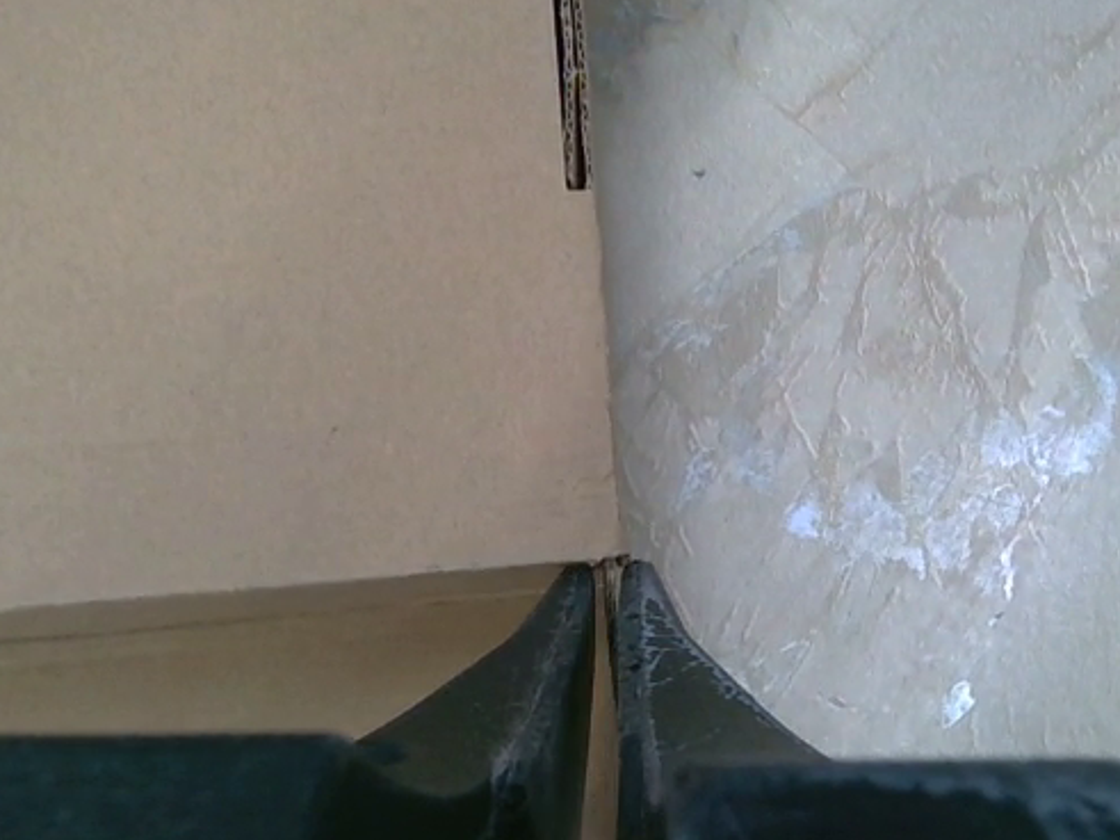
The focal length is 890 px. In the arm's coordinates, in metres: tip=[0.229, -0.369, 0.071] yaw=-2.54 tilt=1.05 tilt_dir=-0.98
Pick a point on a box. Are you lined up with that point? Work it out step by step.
Box: at (263, 427)
Where the gripper would land if it went straight down: (613, 598)
Offset right in the picture ≈ -0.055 m
Offset up in the picture ≈ 0.024 m
Picture right, in the arm's axes = (cos(yaw), sin(yaw)) = (cos(-2.54), sin(-2.54)) = (-0.824, -0.566)
Picture up, in the arm's axes = (-sin(yaw), cos(yaw)) = (0.566, -0.824)
Move = offset right × picture right + offset up × picture up = -0.055 × (-0.824, -0.566) + 0.024 × (0.566, -0.824) = (0.059, 0.011) m
New position = tip + move = (0.229, -0.369) + (0.059, 0.011) = (0.288, -0.358) m
Distance to move = √(0.059² + 0.011²) = 0.060 m
Lined up (within 0.02 m)? 0.060 ≥ 0.02, so no
